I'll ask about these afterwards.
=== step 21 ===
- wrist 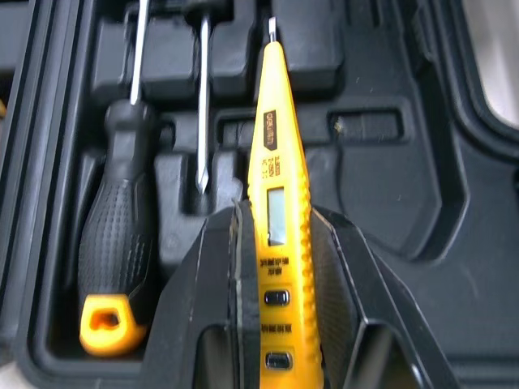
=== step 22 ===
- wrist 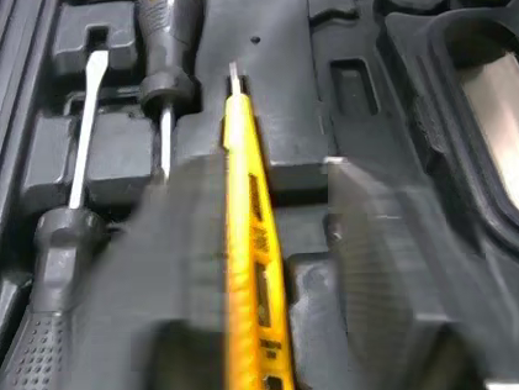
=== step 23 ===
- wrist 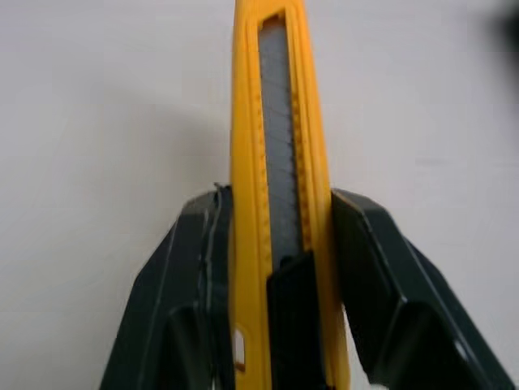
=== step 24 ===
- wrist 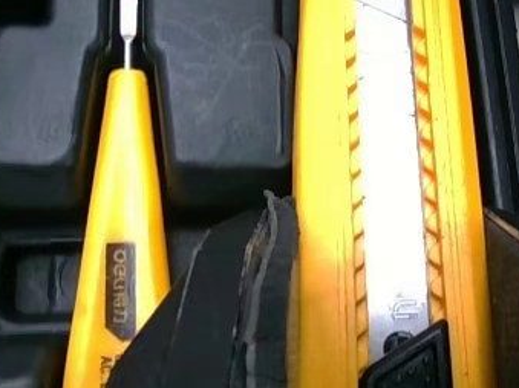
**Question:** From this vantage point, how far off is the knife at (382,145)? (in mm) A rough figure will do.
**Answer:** Around 98 millimeters.

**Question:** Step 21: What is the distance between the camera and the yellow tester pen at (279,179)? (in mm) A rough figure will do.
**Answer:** Around 99 millimeters.

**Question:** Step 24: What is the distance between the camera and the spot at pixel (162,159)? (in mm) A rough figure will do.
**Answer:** Around 112 millimeters.

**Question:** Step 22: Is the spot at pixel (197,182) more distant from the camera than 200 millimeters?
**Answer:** No.

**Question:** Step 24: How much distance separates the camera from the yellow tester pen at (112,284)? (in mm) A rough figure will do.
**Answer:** Around 102 millimeters.

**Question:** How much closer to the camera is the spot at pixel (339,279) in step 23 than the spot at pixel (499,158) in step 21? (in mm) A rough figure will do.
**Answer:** 36 millimeters.

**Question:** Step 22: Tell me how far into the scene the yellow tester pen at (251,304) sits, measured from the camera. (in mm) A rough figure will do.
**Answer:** Around 104 millimeters.

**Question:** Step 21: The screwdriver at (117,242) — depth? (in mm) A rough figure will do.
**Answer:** Around 116 millimeters.

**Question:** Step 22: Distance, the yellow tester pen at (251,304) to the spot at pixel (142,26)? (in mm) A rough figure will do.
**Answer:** Around 113 millimeters.

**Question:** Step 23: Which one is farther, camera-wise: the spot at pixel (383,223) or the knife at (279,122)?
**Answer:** The knife at (279,122).

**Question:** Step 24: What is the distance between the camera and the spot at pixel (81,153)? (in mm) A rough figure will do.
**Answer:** Around 112 millimeters.

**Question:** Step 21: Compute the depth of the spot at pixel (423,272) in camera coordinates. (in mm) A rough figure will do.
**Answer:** Around 108 millimeters.

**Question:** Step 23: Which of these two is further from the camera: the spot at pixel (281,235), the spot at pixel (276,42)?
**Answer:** The spot at pixel (276,42).

